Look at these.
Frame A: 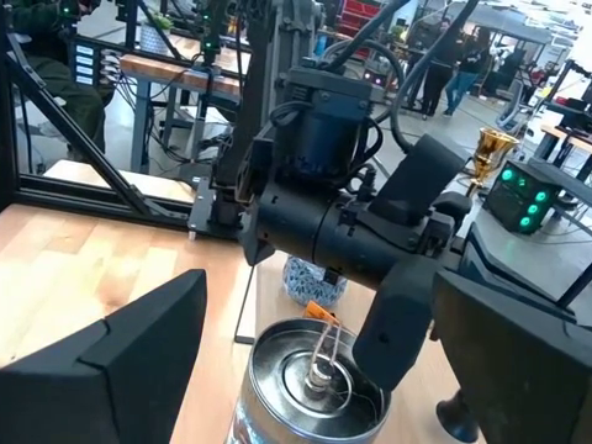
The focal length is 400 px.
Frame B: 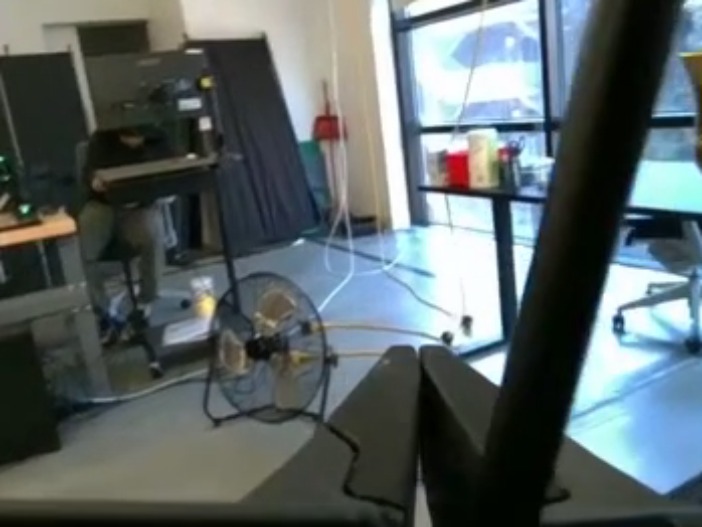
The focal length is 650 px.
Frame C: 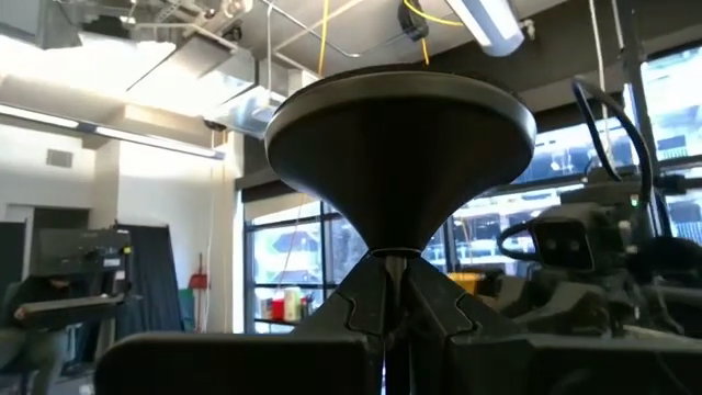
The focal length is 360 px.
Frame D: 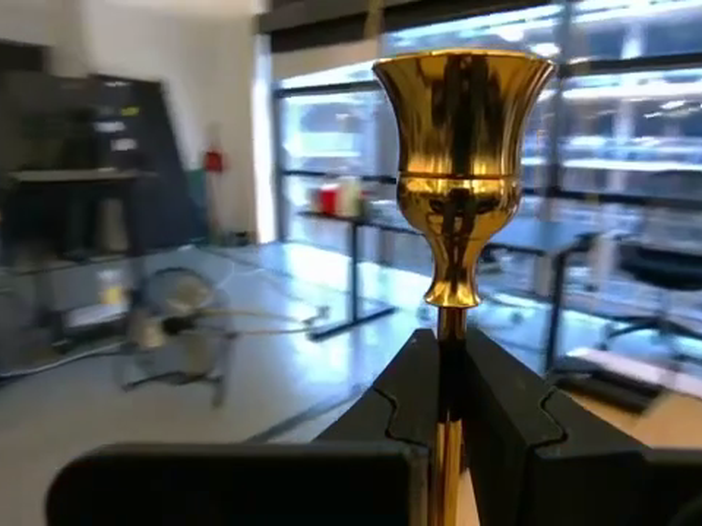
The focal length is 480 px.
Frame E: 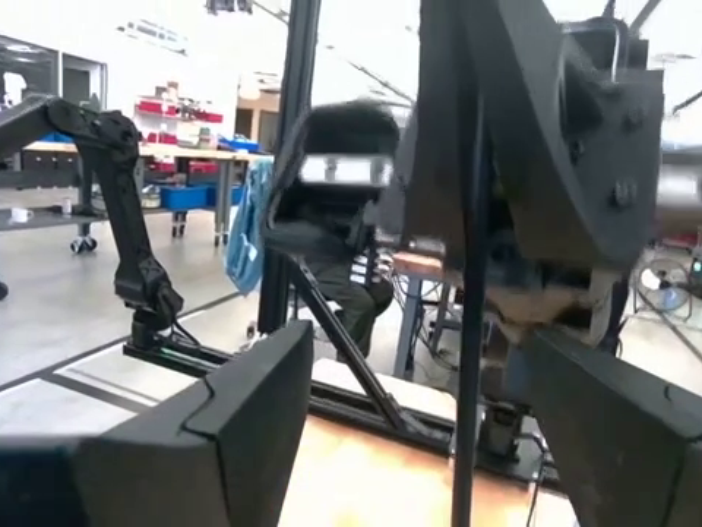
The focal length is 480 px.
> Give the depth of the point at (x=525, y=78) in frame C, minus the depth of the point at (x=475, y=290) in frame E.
2.95 metres
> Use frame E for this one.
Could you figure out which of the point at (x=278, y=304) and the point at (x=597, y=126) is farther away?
the point at (x=278, y=304)
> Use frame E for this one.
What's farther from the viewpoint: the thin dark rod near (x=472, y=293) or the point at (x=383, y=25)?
the point at (x=383, y=25)
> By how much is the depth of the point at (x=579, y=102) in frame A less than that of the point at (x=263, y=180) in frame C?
1.12 metres
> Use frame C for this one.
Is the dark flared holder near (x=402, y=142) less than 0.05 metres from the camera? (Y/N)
N
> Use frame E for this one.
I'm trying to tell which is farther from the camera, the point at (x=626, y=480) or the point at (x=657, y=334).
the point at (x=657, y=334)
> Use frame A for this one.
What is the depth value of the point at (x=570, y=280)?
about 2.85 metres
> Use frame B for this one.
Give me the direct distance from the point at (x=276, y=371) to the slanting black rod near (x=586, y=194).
about 2.36 metres
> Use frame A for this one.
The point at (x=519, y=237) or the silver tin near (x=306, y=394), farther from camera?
the point at (x=519, y=237)
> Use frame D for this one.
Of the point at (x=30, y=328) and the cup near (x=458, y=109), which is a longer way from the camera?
the point at (x=30, y=328)
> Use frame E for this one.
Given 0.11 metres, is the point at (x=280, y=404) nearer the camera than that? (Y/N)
Y
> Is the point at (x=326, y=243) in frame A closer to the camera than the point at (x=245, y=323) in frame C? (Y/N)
Y
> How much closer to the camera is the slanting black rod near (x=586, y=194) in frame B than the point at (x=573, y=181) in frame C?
2.81 metres
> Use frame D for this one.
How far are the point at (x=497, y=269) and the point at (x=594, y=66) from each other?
about 1.51 metres
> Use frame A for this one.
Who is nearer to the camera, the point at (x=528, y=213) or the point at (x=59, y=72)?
the point at (x=59, y=72)
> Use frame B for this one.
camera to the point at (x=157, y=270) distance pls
about 3.29 metres
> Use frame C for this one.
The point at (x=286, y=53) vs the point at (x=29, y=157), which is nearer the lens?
the point at (x=286, y=53)
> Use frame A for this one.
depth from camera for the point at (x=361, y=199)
about 0.27 metres
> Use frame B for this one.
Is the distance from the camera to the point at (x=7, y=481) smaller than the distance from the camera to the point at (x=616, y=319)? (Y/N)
Y
